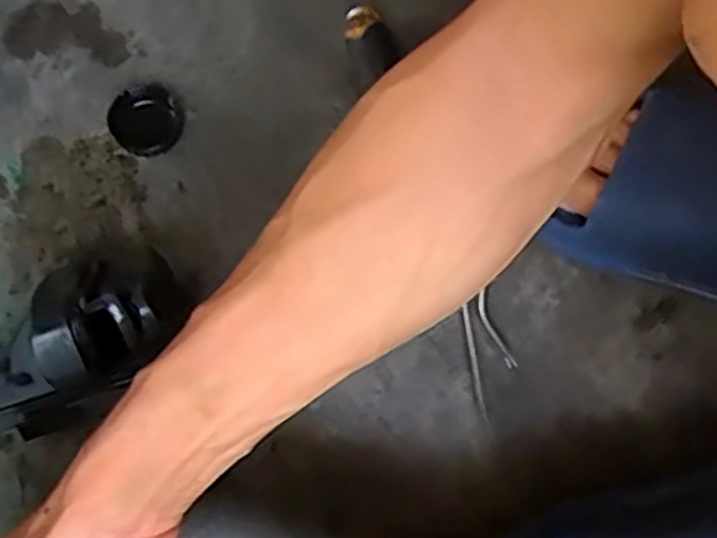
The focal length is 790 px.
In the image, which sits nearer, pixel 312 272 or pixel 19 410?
pixel 312 272

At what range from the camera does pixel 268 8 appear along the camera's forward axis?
527 millimetres

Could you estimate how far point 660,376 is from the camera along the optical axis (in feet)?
1.594

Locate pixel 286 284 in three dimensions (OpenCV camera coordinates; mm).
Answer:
(-28, 6, 311)

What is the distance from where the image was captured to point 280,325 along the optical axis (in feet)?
1.035

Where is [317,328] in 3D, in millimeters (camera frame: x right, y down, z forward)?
(-16, 24, 317)

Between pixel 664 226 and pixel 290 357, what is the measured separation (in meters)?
0.245

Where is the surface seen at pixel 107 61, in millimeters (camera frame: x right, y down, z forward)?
(-165, -137, 519)

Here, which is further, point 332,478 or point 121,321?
point 332,478

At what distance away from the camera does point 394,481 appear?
46.1 cm

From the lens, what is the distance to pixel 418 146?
29.5 centimetres

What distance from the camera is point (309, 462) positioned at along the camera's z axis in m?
0.454

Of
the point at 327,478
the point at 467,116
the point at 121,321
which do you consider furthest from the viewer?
the point at 327,478

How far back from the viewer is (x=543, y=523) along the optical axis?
40.1 cm

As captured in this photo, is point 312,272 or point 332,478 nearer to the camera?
point 312,272

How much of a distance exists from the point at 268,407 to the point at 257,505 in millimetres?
139

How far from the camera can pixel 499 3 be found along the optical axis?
0.929 ft

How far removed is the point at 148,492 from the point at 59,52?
1.064ft

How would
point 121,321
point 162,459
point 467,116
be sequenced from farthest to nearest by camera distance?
1. point 121,321
2. point 162,459
3. point 467,116

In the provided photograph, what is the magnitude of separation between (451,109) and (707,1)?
0.141 meters

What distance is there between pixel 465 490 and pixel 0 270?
1.015 feet

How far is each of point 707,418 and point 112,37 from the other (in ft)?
1.476

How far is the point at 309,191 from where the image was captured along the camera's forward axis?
30.7 centimetres
